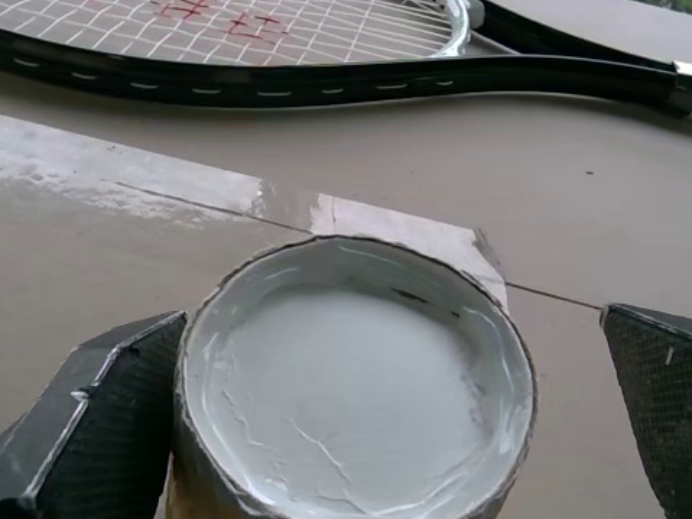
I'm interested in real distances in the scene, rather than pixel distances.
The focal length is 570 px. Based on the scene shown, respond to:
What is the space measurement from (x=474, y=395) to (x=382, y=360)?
14mm

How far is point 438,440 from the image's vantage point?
7.6 centimetres

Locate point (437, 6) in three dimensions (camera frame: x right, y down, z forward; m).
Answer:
(0.056, -0.156, 0.352)

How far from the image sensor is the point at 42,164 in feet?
0.617

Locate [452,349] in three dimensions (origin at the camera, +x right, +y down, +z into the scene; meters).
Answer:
(0.016, 0.014, 0.086)

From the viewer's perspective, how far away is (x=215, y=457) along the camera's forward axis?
2.73 inches

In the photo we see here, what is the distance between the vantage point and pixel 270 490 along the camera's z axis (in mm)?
68

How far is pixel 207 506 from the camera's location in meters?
0.072

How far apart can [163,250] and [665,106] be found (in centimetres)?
29.1

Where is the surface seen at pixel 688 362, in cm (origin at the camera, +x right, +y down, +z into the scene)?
(4.5, 1.4, 7.5)

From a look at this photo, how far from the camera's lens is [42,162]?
0.189 metres

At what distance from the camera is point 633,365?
8.9cm

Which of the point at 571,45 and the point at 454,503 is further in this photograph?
the point at 571,45

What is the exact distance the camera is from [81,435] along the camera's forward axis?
0.206 ft

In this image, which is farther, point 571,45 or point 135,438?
point 571,45

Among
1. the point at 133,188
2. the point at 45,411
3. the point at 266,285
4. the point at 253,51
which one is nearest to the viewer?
the point at 45,411

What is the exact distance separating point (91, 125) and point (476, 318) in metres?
0.179

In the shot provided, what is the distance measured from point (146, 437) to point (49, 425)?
1.5 cm

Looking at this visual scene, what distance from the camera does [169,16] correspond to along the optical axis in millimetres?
292

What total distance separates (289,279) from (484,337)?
1.23 inches

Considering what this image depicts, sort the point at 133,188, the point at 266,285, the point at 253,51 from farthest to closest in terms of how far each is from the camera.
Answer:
the point at 253,51, the point at 133,188, the point at 266,285

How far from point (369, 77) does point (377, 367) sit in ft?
0.680

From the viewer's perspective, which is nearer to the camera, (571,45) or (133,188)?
(133,188)
